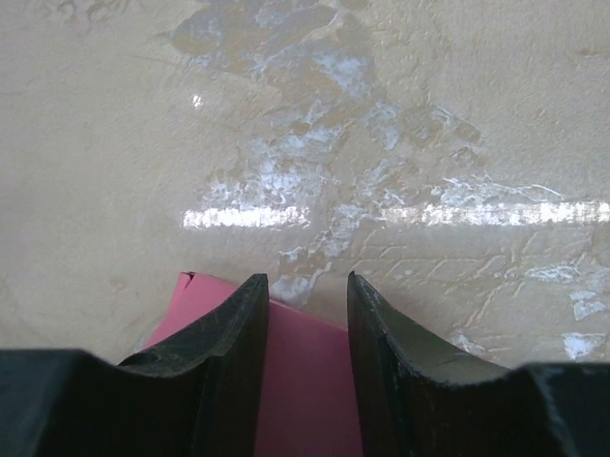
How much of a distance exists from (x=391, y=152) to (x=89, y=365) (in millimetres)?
153

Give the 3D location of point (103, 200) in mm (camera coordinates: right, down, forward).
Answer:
(-101, -14, 204)

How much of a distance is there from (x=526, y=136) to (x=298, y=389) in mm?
133

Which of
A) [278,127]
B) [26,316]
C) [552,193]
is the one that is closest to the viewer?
[552,193]

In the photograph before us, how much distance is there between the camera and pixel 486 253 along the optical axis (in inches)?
6.18

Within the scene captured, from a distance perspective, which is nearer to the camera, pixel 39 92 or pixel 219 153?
pixel 219 153

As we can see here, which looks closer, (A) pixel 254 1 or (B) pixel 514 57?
(B) pixel 514 57

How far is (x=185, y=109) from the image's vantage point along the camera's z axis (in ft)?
0.652

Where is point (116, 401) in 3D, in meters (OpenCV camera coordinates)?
(-0.019, 0.017, 0.040)

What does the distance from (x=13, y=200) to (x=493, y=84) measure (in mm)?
243

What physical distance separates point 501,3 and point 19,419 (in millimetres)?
202

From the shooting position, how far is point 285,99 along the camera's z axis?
18.6cm

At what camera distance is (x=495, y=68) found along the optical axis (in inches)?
6.48

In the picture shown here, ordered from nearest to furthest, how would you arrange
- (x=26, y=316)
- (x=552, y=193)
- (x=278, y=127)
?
(x=552, y=193) → (x=278, y=127) → (x=26, y=316)

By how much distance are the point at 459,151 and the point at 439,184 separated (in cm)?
1.6

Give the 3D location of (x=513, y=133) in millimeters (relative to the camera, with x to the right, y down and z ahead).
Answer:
(82, -38, 160)

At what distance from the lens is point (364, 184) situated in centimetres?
17.2

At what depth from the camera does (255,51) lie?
193mm

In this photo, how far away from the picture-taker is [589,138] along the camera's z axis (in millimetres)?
153

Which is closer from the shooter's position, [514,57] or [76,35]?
[514,57]

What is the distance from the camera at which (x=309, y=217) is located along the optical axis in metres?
0.176

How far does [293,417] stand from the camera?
0.153 meters

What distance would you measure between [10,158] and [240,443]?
21.6 centimetres
